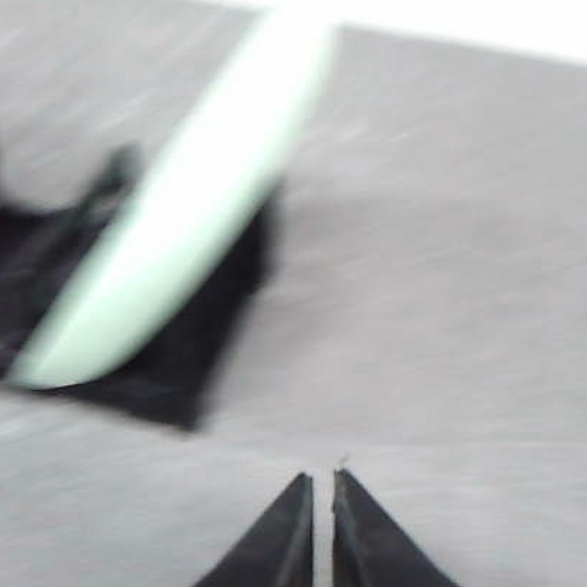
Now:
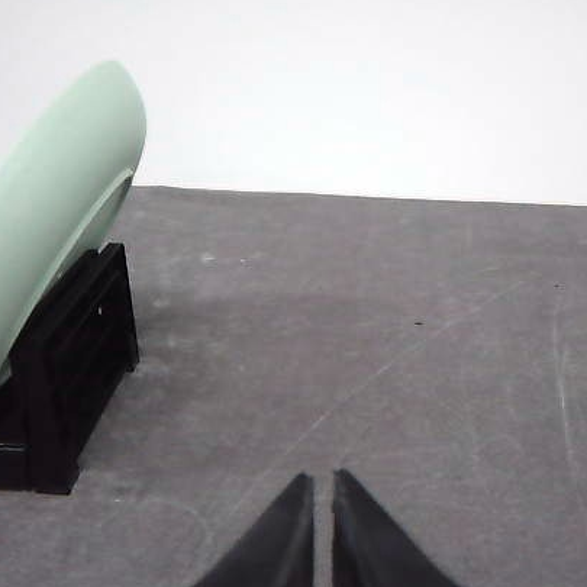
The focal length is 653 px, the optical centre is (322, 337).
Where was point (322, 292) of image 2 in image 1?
[480, 198]
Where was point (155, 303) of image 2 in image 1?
[295, 195]
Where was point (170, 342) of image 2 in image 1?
[310, 251]
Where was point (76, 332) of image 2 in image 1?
[219, 283]
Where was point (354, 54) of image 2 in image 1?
out of view
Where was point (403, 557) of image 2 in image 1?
on the gripper
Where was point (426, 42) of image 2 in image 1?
out of view
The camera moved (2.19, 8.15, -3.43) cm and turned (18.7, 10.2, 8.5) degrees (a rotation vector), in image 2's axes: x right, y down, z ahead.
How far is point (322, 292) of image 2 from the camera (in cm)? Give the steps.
In image 1: (480, 198)
Lens distortion: small
With the camera's turn undone = (480, 198) rotated by (-18.7, -10.2, -8.5) degrees = (353, 402)
Shift in y = 402 − 292 = 110 px
Pixels from centre = 402 − 337 = 65 px
Depth = (focal length × move down − pixels from centre × move ahead) ÷ shift = (653 × 8.15 − 65 × (-3.43)) ÷ 110 = (5321.95 − (-222.95)) ÷ 110 = 5544.9 ÷ 110 = 50.4 cm
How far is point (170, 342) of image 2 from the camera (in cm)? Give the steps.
In image 1: (310, 251)
Lens distortion: small
With the camera's turn undone = (310, 251) rotated by (-18.7, -10.2, -8.5) degrees = (194, 478)
Shift in y = 478 − 342 = 136 px
Pixels from centre = 478 − 337 = 141 px
Depth = (focal length × move down − pixels from centre × move ahead) ÷ shift = (653 × 8.15 − 141 × (-3.43)) ÷ 136 = (5321.95 − (-483.63)) ÷ 136 = 5805.58 ÷ 136 = 42.7 cm
